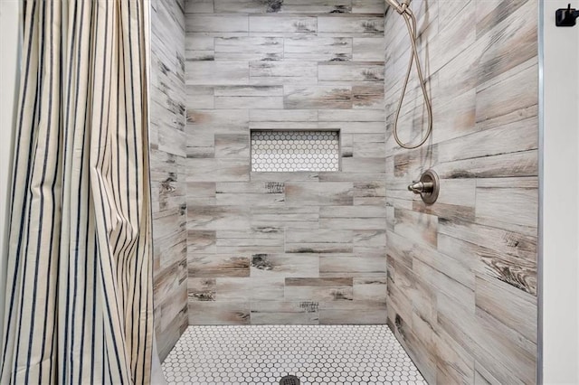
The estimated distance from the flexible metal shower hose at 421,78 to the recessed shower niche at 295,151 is 1.0 meters.
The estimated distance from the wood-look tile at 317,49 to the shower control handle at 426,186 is 1.3 meters.
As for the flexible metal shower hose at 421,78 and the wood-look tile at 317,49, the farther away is the wood-look tile.
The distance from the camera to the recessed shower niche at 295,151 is 2.7 meters.
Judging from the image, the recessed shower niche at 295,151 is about 0.6 meters long.
